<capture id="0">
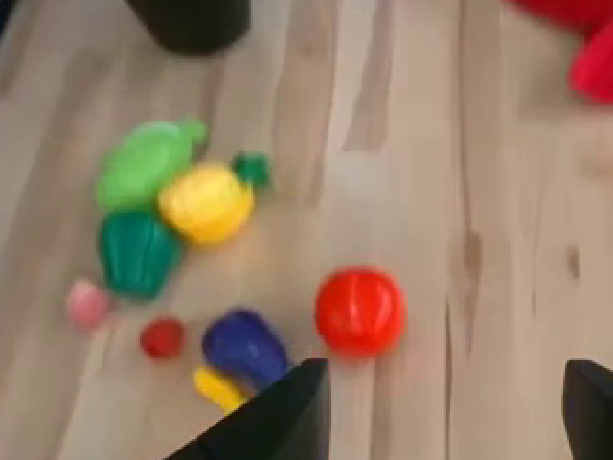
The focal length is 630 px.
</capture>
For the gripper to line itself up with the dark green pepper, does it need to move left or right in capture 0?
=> Left
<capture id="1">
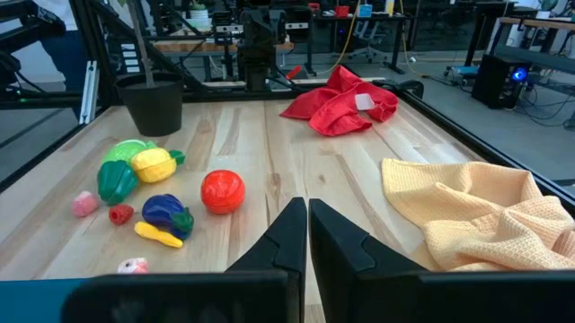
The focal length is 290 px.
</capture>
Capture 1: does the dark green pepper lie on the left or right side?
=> Left
